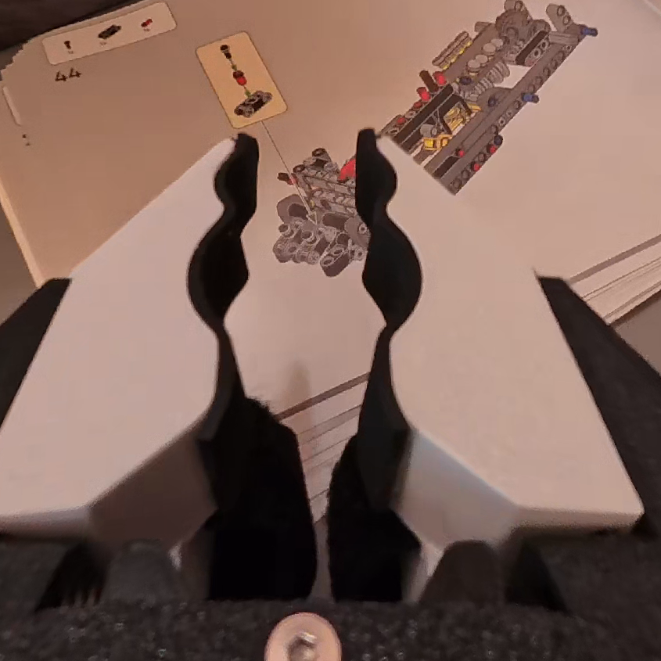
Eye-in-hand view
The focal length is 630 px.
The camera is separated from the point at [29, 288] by 8.0 inches.
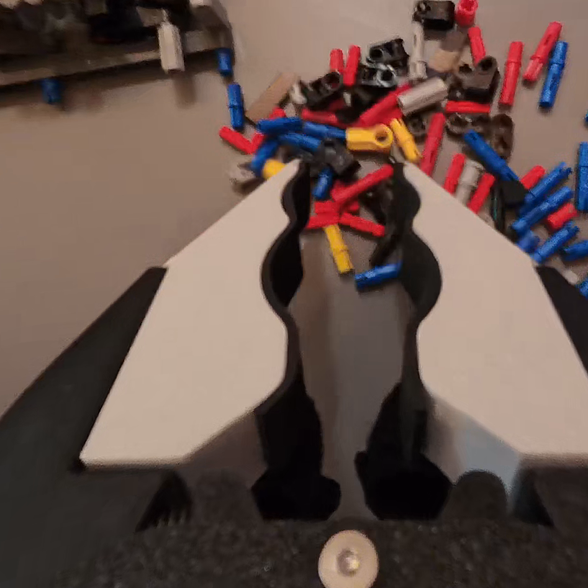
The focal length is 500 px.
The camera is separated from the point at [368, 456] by 6.7 inches.
